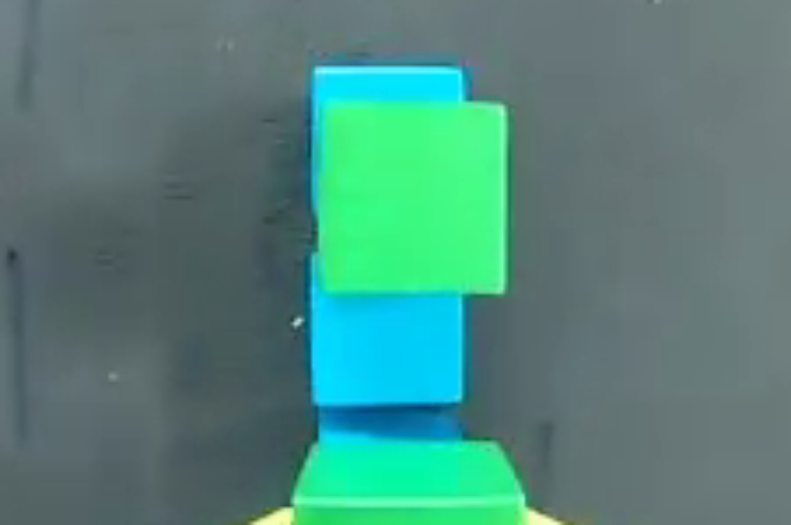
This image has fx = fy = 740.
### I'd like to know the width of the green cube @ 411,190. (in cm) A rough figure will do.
3 cm.

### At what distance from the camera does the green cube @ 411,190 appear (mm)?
114 mm.

